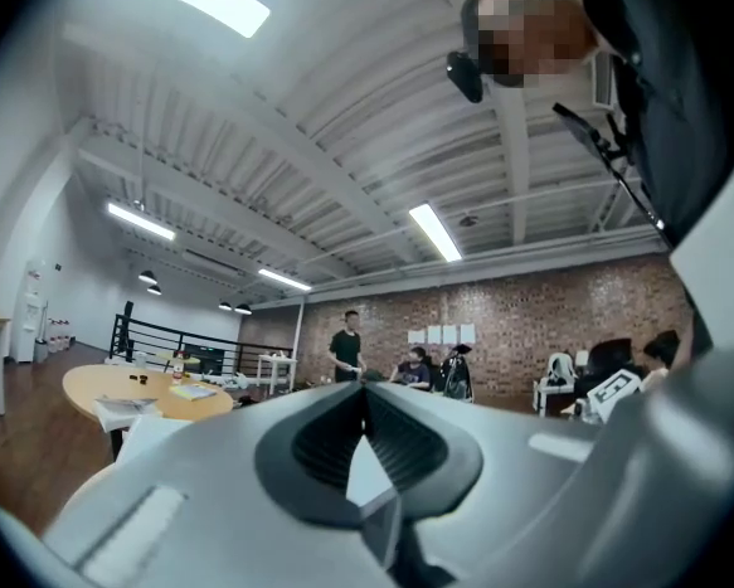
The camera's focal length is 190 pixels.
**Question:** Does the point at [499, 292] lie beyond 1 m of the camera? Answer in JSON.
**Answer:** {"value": true}

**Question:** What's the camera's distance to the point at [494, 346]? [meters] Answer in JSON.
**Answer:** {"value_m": 2.47}

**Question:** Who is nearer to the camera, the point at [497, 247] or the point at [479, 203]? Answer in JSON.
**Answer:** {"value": "point at [479, 203]"}

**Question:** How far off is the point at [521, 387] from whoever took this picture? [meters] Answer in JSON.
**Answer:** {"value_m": 2.10}

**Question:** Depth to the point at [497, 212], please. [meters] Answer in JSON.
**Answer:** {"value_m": 2.11}

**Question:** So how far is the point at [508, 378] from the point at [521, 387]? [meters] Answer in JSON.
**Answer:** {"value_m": 0.24}

